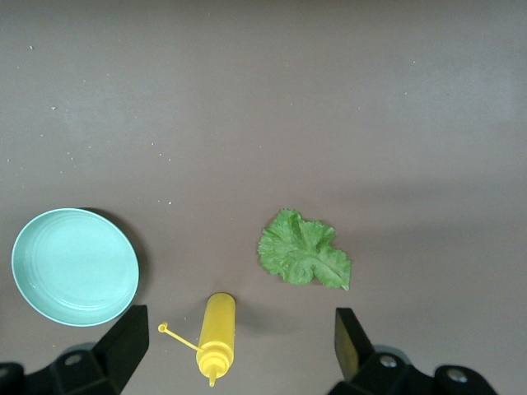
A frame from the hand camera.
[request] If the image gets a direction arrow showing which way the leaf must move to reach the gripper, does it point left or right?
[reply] left
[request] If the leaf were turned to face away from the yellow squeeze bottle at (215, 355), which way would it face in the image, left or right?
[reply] right
